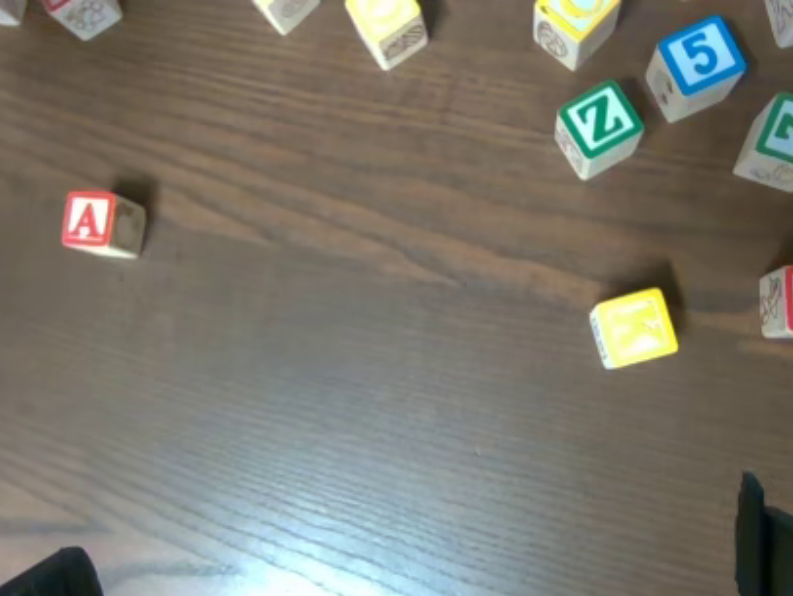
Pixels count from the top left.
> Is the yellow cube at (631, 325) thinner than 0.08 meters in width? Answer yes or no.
Yes
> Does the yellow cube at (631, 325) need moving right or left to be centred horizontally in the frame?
Left
